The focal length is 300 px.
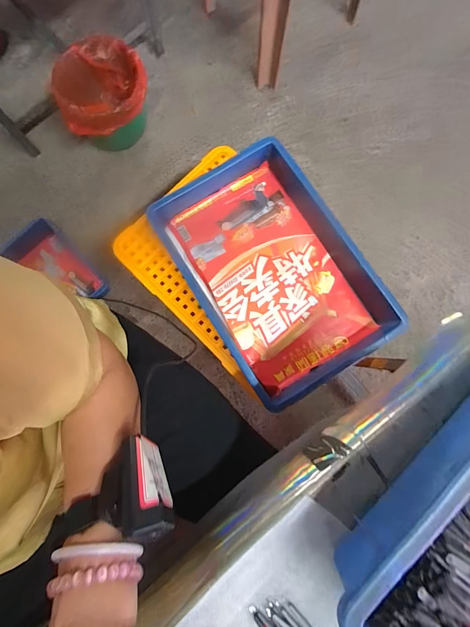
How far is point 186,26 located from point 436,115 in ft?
2.844

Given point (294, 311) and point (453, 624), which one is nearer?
point (453, 624)

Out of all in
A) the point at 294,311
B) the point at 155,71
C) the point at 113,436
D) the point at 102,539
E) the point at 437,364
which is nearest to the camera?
the point at 102,539

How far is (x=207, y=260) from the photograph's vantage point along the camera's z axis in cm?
60.6

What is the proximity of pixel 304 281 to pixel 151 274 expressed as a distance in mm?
312

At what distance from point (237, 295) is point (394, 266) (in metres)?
0.572

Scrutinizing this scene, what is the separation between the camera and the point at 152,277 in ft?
2.018

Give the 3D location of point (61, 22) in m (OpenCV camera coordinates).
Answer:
(-0.586, -0.982, 0.940)

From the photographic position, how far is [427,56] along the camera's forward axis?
1.012 metres

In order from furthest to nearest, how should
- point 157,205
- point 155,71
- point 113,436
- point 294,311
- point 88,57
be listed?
1. point 155,71
2. point 88,57
3. point 294,311
4. point 157,205
5. point 113,436

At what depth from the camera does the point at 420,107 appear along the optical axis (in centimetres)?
97.6

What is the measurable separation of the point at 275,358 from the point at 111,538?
419 mm

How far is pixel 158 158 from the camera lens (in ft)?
3.009

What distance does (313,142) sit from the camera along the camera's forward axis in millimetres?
946

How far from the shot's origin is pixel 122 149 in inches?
35.87

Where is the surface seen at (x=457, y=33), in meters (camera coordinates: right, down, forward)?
(0.744, -0.949, 1.036)

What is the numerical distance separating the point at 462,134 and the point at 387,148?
24.1 cm

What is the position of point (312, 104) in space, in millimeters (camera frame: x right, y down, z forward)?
(245, -672, 962)

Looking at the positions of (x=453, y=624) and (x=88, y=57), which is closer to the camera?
(x=453, y=624)

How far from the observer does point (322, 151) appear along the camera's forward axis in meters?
0.945

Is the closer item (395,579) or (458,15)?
(395,579)

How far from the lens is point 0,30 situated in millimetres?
926

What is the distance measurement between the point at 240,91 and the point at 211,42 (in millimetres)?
219
